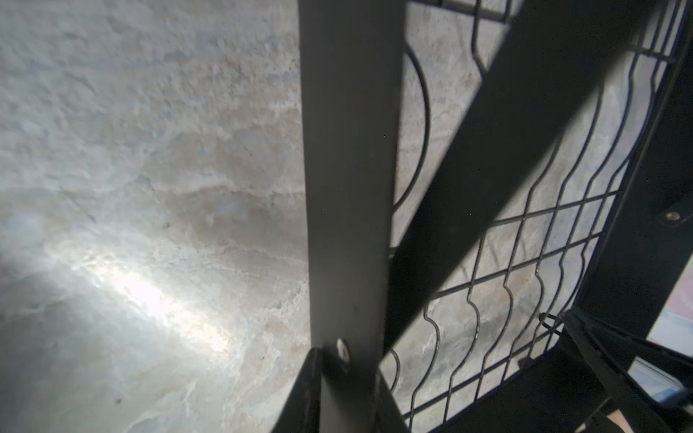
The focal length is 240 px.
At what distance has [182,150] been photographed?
0.294ft

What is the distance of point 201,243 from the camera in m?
0.102

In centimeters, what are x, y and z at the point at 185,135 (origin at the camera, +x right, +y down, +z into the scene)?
(-5.7, -2.9, 8.9)

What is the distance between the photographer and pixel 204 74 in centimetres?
8.5

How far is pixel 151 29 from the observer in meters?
0.077

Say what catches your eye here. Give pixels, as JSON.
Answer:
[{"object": "flat rim bar", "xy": [348, 187]}]

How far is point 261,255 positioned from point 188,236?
0.031 m

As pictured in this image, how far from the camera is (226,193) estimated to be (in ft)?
0.329

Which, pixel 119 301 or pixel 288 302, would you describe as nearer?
pixel 119 301

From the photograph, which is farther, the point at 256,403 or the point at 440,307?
the point at 440,307

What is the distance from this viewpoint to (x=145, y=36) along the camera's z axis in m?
0.077

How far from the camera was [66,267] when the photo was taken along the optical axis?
3.38 inches

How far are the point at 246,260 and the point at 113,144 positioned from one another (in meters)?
0.061

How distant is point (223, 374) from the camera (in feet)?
0.413

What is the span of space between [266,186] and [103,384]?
105mm

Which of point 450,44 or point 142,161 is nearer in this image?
point 142,161

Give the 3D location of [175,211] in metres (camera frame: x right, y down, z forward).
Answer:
(-0.065, -0.003, 0.094)

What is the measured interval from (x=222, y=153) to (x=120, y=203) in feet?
0.126
